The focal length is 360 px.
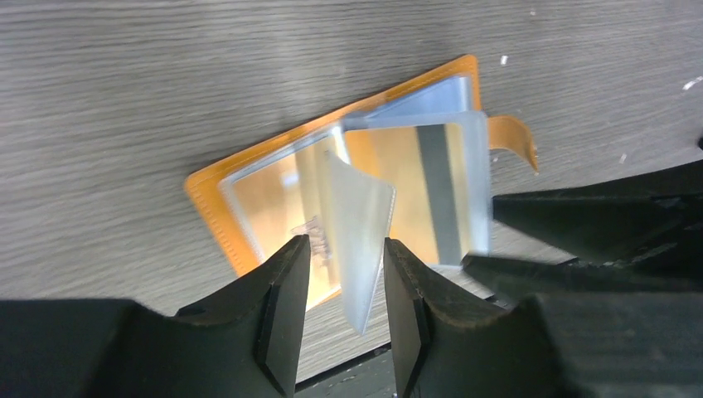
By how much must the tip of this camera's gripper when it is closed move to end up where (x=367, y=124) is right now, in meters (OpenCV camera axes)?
(0.011, -0.055, 0.027)

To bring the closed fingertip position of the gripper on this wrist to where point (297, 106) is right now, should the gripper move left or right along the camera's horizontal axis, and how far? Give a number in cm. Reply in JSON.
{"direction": "left", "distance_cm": 2.1}

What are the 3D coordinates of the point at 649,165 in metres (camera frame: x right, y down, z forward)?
(0.283, -0.033, 0.336)

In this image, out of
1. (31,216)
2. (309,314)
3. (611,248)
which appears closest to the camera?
(31,216)

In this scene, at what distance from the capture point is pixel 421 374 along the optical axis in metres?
0.069

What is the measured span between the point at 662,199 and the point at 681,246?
0.026m

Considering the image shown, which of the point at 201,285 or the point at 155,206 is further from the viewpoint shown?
the point at 201,285

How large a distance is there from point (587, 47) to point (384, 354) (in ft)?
0.834

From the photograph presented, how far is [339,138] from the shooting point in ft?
0.563

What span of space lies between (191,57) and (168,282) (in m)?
0.102

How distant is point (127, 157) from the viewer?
0.458 ft

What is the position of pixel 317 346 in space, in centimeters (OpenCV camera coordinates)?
(-2.2, 9.5, 23.2)

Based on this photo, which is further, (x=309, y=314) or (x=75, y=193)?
(x=309, y=314)

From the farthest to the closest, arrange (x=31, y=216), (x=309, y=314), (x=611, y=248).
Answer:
(x=309, y=314)
(x=611, y=248)
(x=31, y=216)

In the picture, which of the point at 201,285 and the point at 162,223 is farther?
the point at 201,285

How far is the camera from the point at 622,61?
254 millimetres

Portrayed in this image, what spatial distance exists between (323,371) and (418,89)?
0.192 meters

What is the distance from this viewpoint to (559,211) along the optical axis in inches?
6.14

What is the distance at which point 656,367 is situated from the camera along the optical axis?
30 mm

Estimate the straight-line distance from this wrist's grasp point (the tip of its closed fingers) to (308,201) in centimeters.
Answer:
3.7

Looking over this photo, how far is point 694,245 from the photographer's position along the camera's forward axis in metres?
0.138

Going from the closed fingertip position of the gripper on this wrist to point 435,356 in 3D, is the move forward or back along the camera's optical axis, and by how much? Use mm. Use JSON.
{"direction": "back", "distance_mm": 91}

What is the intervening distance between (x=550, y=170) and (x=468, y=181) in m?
0.119

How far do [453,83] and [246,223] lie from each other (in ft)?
0.417

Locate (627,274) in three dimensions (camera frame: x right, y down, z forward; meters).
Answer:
(0.094, 0.025, 0.120)

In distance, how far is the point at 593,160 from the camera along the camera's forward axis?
0.948 feet

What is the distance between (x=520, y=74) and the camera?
215mm
